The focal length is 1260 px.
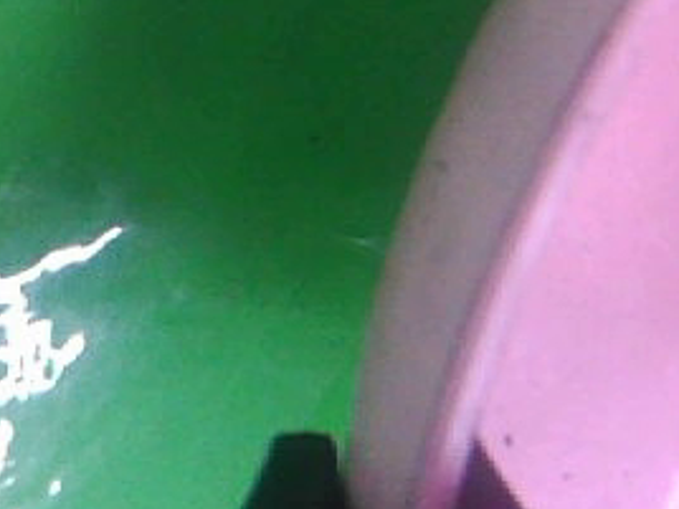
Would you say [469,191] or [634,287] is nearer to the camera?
[469,191]

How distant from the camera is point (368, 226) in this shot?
0.173 m

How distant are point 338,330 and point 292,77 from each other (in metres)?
0.039

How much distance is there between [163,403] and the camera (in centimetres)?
17.5

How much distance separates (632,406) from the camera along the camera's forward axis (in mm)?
148

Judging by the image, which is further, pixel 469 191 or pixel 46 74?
pixel 46 74

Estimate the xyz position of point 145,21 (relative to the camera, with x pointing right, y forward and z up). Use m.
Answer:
(-0.023, 0.150, 0.028)

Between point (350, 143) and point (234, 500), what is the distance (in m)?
0.057

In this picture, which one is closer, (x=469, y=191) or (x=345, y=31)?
(x=469, y=191)

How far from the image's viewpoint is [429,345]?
9.3 cm

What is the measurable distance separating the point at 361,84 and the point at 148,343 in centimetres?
4.5

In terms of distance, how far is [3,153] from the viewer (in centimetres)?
15.1

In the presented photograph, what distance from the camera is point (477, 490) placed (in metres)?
0.097

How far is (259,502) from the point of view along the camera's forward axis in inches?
3.98

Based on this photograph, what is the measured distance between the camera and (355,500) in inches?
3.98

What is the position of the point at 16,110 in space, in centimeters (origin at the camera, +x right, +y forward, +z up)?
(-3.8, 14.9, 1.7)

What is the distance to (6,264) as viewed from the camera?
15.8cm

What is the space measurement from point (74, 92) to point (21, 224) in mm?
18

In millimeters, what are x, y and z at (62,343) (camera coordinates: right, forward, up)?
(-36, 165, -11)

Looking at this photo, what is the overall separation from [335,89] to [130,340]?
0.141ft

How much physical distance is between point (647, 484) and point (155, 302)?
6.6 centimetres
